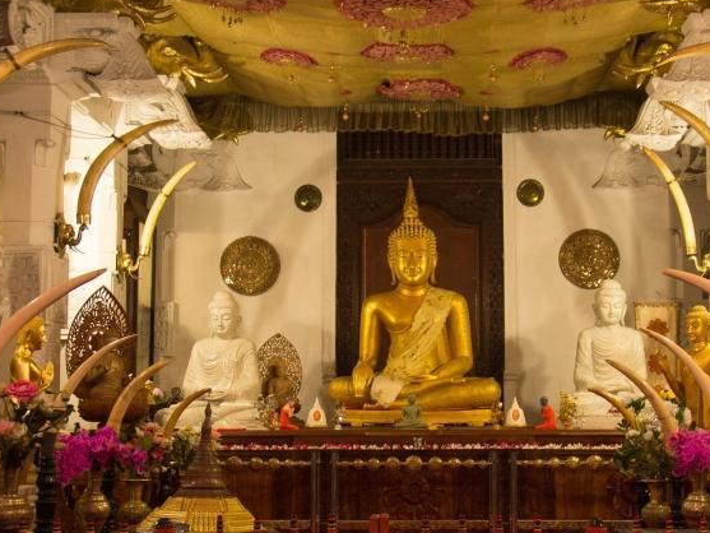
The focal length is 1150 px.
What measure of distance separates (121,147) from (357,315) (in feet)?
13.8

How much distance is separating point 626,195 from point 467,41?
166 inches

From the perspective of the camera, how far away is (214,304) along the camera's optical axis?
11.5 meters

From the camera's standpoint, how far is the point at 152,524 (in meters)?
4.85

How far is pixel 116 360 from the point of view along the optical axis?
9.19 m

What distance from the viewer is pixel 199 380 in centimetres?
1131

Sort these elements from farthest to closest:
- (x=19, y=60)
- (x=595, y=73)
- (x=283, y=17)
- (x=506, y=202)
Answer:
(x=506, y=202), (x=595, y=73), (x=283, y=17), (x=19, y=60)

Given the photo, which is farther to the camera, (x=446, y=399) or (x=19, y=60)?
(x=446, y=399)

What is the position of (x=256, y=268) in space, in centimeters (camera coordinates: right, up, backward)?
(-113, -2, -1346)

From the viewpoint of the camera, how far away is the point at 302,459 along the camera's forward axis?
8309mm

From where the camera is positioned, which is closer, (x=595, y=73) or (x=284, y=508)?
(x=284, y=508)

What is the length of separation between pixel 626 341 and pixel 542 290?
2.36 metres

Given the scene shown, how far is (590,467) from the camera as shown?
8.10 m

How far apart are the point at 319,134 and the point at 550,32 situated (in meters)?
4.49

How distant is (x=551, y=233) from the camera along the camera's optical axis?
13251mm

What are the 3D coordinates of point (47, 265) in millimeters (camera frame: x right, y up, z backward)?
(-2401, 3, -9186)

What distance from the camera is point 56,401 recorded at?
16.8 ft

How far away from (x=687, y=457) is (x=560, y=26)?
5376mm

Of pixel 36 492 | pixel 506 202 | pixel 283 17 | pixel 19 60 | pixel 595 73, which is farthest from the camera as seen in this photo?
pixel 506 202

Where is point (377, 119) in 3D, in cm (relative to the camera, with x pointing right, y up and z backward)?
(26, 161, -1263)

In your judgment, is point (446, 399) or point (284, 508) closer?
point (284, 508)

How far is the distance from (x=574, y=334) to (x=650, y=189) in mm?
1923

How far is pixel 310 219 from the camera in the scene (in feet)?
44.4
